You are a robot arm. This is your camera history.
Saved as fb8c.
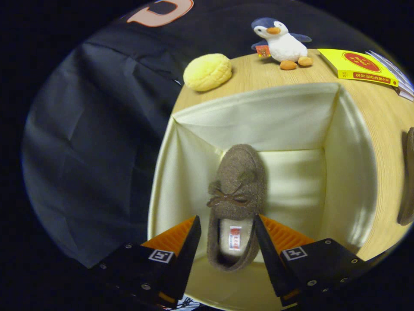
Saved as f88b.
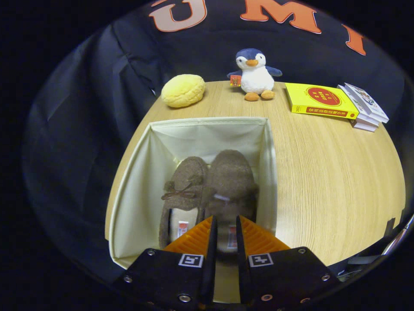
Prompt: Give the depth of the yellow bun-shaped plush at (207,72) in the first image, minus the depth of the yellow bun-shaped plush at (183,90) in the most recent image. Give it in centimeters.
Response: -9.2

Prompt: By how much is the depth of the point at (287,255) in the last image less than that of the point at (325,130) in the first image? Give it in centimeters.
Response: 9.5

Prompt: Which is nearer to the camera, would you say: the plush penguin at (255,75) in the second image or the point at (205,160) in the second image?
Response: point at (205,160) in the second image

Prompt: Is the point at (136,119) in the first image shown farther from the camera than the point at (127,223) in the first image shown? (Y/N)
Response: Y

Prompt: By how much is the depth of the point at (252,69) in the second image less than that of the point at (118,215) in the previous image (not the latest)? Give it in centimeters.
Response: 20.1

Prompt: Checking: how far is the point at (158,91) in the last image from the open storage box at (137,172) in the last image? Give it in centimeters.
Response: 83.6

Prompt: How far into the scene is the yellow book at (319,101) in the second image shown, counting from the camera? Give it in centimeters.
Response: 33.2

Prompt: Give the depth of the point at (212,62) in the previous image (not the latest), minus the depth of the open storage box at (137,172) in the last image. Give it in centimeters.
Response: 11.7

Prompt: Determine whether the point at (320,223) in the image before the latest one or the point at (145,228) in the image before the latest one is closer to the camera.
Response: point at (320,223) in the image before the latest one

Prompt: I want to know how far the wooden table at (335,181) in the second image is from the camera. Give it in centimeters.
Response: 24.1

